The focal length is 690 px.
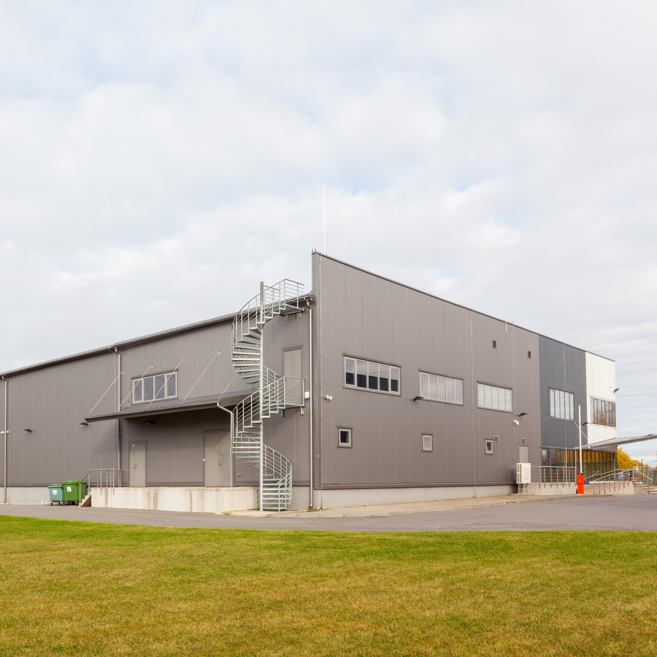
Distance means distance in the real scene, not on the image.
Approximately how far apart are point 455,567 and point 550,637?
3259 mm

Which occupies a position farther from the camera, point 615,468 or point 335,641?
point 615,468

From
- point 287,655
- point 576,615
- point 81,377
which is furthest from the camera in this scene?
point 81,377

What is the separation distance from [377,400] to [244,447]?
540cm

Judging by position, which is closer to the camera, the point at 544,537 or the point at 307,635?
the point at 307,635

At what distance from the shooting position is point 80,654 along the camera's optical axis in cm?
523

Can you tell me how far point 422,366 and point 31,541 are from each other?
18.5 metres

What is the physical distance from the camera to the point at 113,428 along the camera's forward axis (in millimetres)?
32031

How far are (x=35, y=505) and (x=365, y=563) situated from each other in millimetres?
27709

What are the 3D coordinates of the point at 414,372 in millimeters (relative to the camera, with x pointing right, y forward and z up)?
(3508, 28375, -1792)

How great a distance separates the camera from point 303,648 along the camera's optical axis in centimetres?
530

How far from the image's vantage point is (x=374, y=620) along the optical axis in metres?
6.12

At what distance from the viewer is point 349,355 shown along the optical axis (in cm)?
2527

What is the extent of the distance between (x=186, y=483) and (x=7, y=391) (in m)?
18.0

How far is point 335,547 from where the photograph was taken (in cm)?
1100

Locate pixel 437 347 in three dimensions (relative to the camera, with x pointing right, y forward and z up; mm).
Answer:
(4732, 30031, -802)

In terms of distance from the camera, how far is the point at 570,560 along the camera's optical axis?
903 cm

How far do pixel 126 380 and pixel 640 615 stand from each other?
29036 mm

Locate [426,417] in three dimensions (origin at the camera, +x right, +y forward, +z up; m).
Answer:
(4.07, 28.80, -3.68)

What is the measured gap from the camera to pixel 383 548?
10.7 meters

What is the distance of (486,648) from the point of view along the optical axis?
17.2 feet

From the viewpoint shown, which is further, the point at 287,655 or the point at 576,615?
the point at 576,615

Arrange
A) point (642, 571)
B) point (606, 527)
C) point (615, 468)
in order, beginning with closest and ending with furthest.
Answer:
point (642, 571), point (606, 527), point (615, 468)
